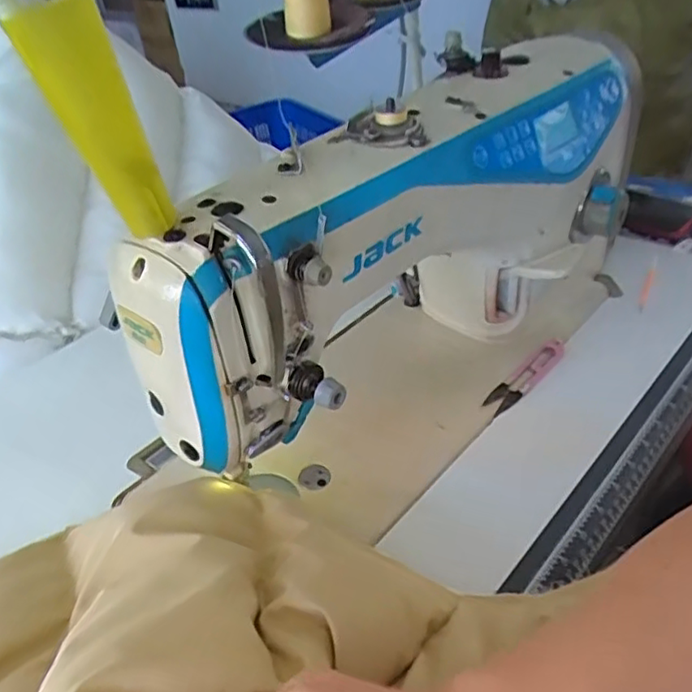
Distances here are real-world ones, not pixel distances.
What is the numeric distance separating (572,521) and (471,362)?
0.180 metres

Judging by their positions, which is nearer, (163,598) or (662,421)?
(163,598)

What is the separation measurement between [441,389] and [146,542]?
0.903 ft

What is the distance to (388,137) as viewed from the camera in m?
0.420

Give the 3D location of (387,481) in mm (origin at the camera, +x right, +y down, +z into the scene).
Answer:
(31, 101, 480)

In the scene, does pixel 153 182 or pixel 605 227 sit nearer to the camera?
pixel 153 182

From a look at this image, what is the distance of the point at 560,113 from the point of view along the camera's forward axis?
47.5 cm

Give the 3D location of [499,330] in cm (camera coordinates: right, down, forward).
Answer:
(13.8, -1.4, 57.8)

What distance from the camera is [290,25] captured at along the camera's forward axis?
672 mm

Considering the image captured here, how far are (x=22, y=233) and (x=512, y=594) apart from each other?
57.7cm

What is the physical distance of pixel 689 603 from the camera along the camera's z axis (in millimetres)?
264

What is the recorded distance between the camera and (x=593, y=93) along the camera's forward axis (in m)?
0.504

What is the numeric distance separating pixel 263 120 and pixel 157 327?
2172 millimetres

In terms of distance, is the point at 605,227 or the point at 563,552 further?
the point at 605,227

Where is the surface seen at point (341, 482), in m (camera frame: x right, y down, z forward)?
(-0.003, 0.102, 0.486)

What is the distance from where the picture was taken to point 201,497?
0.414m

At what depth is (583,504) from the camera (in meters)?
0.448

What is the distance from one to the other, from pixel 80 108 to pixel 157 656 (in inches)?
9.71

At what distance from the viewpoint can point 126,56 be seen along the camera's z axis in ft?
2.586

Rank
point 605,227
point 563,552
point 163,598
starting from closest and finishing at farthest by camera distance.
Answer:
point 163,598 < point 563,552 < point 605,227

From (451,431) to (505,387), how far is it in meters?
0.068

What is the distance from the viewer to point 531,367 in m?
0.556

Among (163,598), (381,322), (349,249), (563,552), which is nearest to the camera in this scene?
(163,598)
